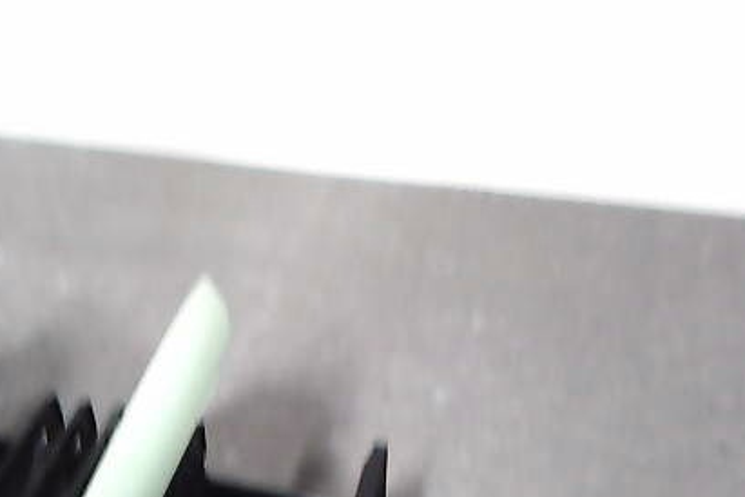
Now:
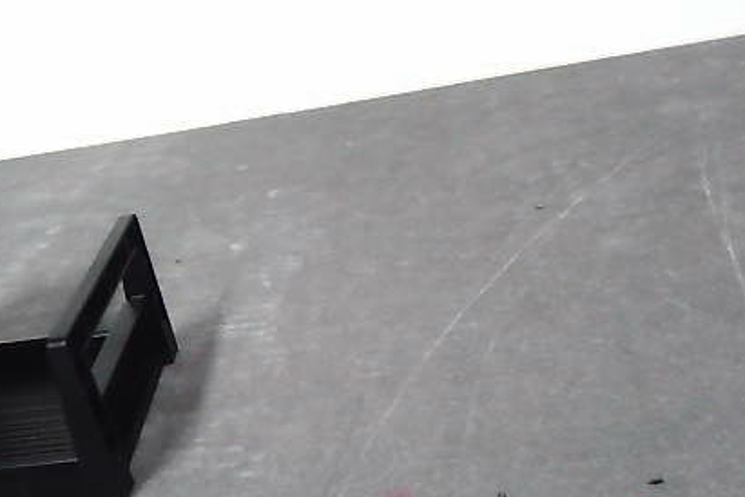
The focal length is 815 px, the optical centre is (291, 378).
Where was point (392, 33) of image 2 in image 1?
[626, 147]
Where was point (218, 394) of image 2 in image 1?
out of view
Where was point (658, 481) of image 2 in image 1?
out of view
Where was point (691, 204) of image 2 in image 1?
out of view
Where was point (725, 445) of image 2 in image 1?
out of view
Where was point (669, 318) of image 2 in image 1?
out of view
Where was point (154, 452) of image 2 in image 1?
out of view
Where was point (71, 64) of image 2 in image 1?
[308, 97]
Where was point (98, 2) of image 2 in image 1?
[351, 52]
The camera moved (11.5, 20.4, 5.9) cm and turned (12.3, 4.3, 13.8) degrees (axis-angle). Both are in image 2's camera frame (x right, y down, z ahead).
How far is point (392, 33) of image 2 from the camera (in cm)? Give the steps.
In image 1: (626, 147)
Lens distortion: small
With the camera's turn undone = (626, 147) rotated by (-12.3, -4.3, -13.8) degrees = (504, 269)
Parallax in y = 269 - 33 = 236 px
Pixels from centre = 269 - 378 = -109 px
Depth = (focal length · move down - pixels from centre · move ahead) / parallax = (815 · 20.4 - (-109) · 5.9) / 236 = (16626 - (-643.1)) / 236 = 17269.1 / 236 = 73.2 cm
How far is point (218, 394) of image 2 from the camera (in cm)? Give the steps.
In image 1: out of view, so can't triangulate
Depth by eye ≈ 39.3 cm
